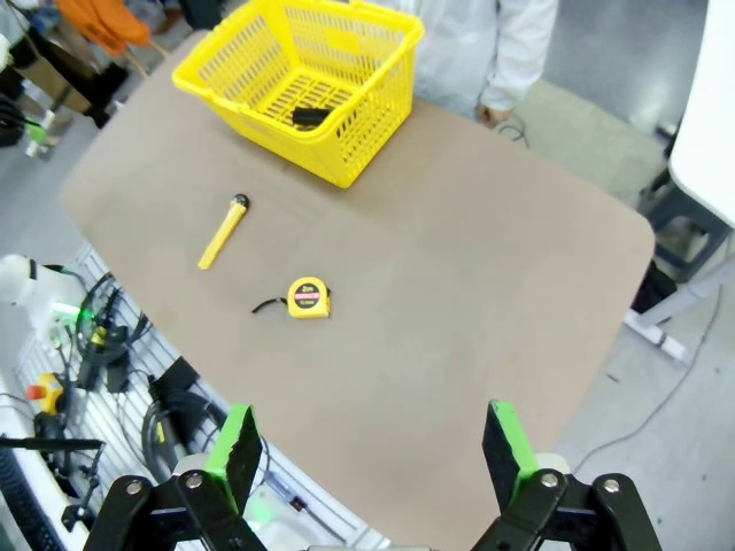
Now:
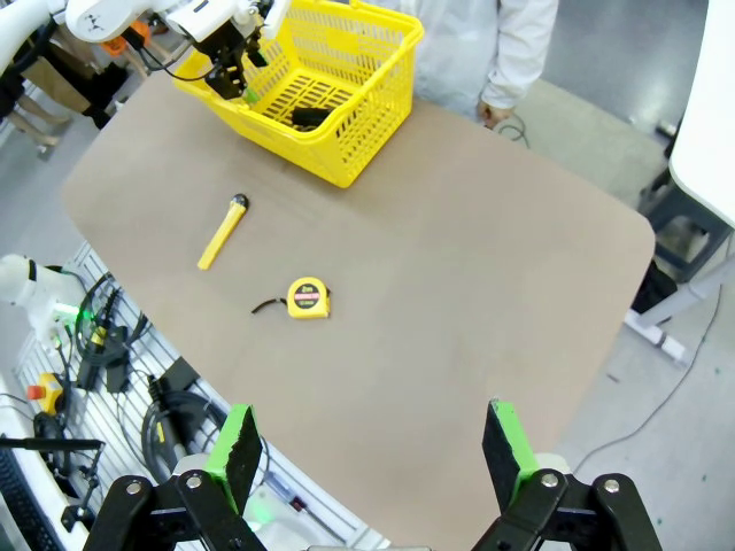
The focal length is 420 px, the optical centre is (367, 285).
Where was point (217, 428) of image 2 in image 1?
[217, 428]
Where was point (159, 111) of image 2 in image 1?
[159, 111]
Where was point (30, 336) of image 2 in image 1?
[30, 336]
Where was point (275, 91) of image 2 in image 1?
[275, 90]
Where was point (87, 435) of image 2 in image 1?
[88, 435]
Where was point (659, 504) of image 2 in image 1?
[659, 504]
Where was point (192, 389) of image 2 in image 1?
[192, 389]
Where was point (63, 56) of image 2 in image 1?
[63, 56]
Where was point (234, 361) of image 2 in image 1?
[235, 360]
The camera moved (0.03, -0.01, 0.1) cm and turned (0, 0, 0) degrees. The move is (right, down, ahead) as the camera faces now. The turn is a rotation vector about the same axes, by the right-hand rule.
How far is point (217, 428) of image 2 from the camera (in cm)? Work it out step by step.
Same point in image 1: (217, 428)
Lens distortion: too large to triangulate
Depth ≈ 72.1 cm
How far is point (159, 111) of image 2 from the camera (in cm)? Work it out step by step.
Same point in image 1: (159, 111)
Lens distortion: too large to triangulate
Depth ≈ 84.5 cm
